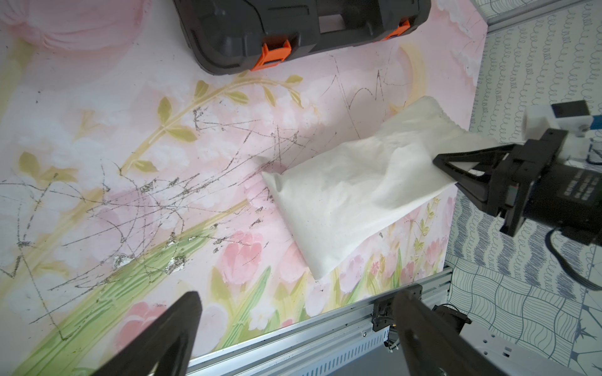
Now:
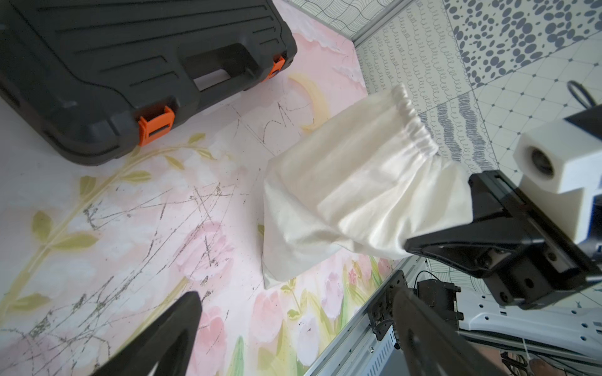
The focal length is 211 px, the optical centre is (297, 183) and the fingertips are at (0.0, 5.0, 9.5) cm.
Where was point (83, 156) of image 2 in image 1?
[211, 63]
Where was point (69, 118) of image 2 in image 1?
[215, 25]
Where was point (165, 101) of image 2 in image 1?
[288, 35]
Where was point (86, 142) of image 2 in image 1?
[219, 52]
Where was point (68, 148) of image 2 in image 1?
[204, 52]
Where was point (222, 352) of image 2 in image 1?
[253, 270]
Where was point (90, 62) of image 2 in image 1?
out of view
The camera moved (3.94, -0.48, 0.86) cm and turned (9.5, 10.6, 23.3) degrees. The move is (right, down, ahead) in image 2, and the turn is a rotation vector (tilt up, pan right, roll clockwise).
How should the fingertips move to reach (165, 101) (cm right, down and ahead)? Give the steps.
Match in image 1: (288, 35)
Lens distortion: small, but non-square pixels can throw off triangulation
Depth: about 21.5 cm
Right of the camera: about -13.5 cm
Down from the camera: about -7.7 cm
From the fingertips = (right, down, depth) - fingertips = (-13.5, -7.7, 21.5) - (0.0, 5.0, 9.5) = (-13.5, -12.7, 12.0) cm
Between the fingers? no
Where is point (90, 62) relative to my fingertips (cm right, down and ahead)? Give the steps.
Match in image 1: out of view, so can't triangulate
Depth: about 17.6 cm
Right of the camera: about -17.3 cm
Down from the camera: about -9.4 cm
From the fingertips = (right, down, depth) - fingertips = (-17.3, -9.4, 17.6) - (0.0, 5.0, 9.5) = (-17.3, -14.4, 8.1) cm
Between the fingers? no
